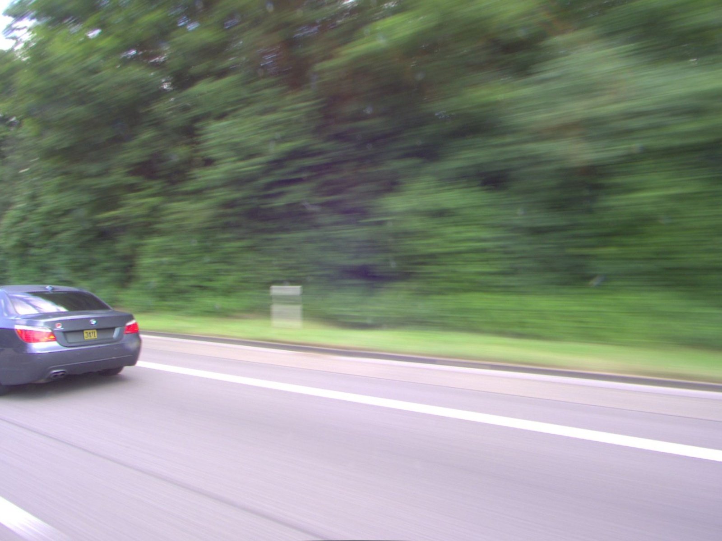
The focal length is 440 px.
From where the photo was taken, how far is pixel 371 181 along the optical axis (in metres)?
15.0

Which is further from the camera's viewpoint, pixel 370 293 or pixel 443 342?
pixel 370 293

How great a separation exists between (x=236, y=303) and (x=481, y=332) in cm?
835

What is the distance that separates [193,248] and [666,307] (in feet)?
47.4

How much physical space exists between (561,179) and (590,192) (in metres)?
0.72

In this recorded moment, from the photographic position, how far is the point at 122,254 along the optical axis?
19.5m

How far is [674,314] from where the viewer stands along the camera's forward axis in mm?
8697

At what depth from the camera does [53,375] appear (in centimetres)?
501

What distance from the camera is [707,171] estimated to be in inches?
349

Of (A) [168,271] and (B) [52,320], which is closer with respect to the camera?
(B) [52,320]

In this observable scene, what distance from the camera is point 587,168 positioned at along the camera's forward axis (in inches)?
400

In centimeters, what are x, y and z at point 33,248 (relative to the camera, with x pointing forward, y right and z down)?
(2257, -1686, -109)

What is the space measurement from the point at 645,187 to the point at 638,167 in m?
0.47

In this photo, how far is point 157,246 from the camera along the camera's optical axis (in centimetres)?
1691

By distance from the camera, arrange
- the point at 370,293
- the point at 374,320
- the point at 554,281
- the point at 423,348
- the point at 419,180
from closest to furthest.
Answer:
the point at 423,348 → the point at 554,281 → the point at 374,320 → the point at 419,180 → the point at 370,293

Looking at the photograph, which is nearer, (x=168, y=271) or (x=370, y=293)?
(x=370, y=293)

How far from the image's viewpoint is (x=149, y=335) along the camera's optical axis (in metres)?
5.93

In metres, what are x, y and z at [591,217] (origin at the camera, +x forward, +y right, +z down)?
(10.27, 5.29, -1.17)

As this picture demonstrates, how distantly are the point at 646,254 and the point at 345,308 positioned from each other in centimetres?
720

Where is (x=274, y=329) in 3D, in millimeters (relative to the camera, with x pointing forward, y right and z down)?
(11646, -2301, 1503)

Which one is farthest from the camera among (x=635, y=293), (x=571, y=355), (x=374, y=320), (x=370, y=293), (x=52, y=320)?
(x=370, y=293)

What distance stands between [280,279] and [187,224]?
4133 mm

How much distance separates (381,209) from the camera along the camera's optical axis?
1231cm
